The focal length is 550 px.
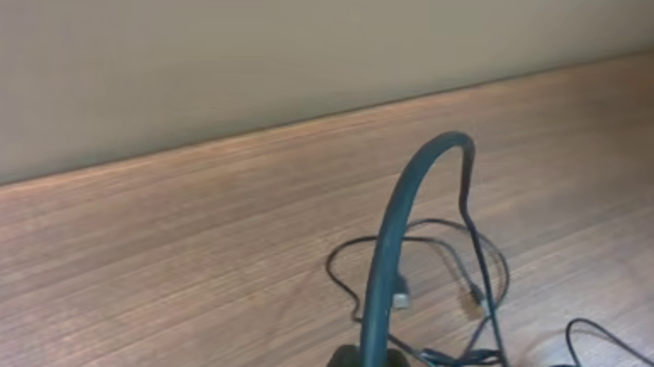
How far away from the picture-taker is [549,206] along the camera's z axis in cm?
61.5

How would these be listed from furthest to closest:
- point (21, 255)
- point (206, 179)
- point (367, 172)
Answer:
1. point (367, 172)
2. point (206, 179)
3. point (21, 255)

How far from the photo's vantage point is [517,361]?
0.491 m

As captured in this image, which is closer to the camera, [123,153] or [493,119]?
[123,153]

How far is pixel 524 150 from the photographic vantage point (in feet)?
2.176

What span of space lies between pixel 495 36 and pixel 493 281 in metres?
0.305

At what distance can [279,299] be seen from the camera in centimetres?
48.3

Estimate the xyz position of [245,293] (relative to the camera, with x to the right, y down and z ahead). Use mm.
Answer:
(-69, 94, 481)

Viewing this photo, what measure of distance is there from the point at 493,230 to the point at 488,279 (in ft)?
0.208

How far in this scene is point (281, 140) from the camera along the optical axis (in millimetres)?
592

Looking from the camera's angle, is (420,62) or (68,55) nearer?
(68,55)

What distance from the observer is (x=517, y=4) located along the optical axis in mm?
626

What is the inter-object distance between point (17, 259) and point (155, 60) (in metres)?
0.194

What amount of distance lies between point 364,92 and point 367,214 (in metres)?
0.157

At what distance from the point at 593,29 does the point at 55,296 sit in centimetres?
73.2

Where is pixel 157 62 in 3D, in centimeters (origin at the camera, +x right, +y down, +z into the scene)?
(-14.1, -10.2, 47.4)

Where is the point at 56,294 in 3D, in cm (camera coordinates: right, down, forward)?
(-21.0, 8.7, 45.0)

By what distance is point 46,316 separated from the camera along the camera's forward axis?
0.437m

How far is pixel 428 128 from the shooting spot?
2.134 feet

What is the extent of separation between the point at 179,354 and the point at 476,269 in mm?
288

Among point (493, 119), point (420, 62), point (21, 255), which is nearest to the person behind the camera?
point (21, 255)

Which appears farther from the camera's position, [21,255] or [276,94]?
[276,94]

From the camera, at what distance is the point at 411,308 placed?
50.2cm
